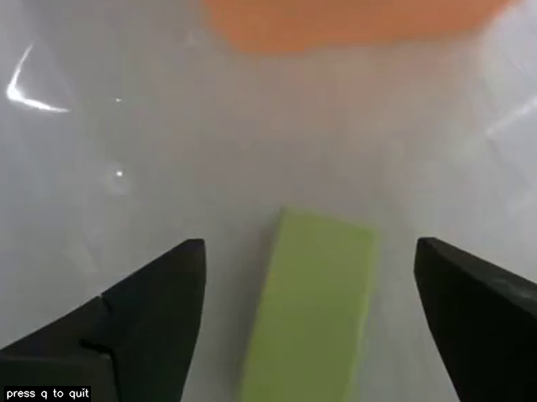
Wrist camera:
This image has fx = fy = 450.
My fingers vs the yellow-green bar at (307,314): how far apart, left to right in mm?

4 mm to the left

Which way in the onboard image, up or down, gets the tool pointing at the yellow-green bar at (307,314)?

Down

